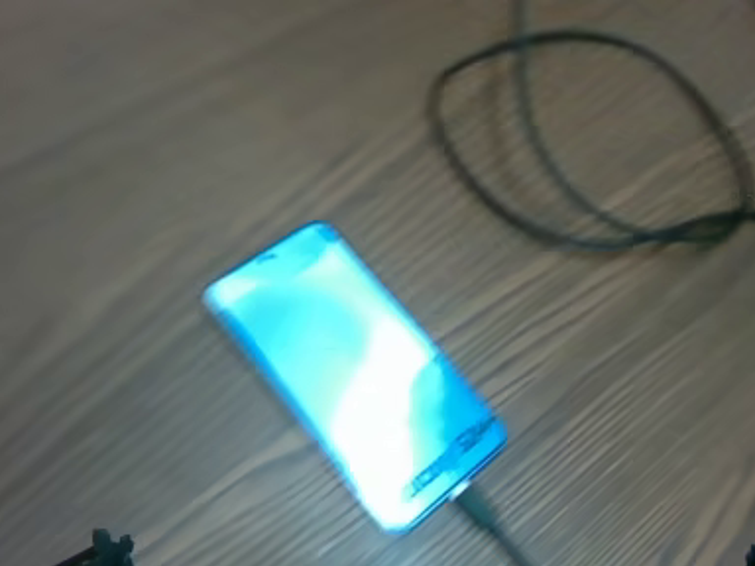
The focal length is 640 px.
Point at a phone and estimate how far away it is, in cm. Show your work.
Pixel: (402, 423)
Opposite edges: (266, 251), (453, 491)
Size in pixels = sqrt((453 - 266)**2 + (491 - 251)**2) = 304 px
Actual size ~ 15.7 cm
Depth = focal length * actual size / size in pixels = 640 * 15.7 / 304 = 33.1 cm
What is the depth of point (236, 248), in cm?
34.4
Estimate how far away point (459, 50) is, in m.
0.42
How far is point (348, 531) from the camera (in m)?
0.30
